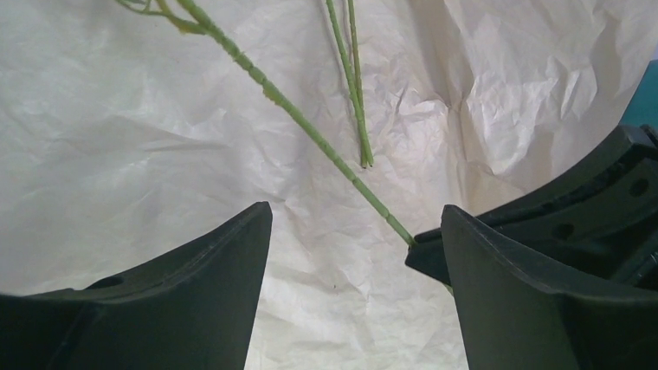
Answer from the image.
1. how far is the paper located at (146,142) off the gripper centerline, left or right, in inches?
left 4.9 in
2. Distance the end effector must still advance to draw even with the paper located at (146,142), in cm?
around 6.9 cm
